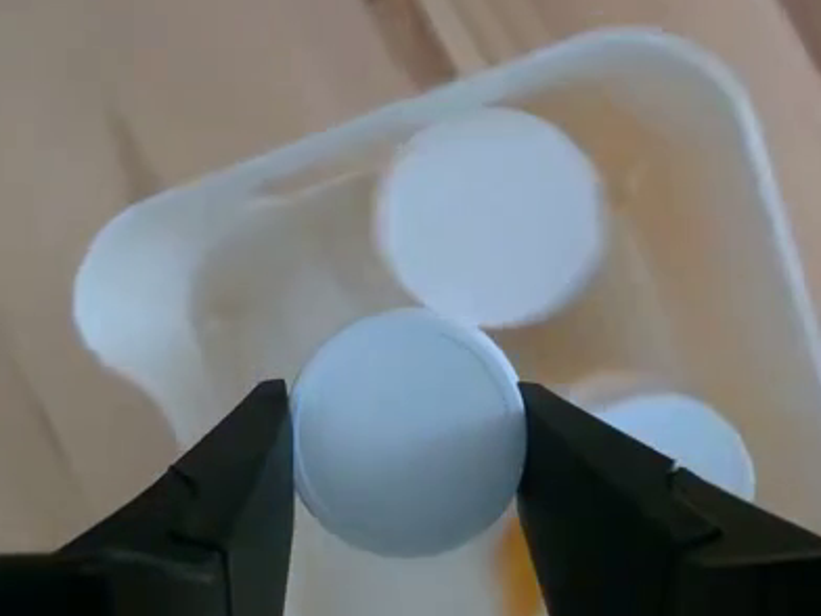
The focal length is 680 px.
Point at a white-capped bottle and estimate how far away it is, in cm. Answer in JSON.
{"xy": [407, 430], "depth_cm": 9.4}
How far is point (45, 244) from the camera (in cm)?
23.3
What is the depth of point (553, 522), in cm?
8.4
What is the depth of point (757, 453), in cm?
19.4
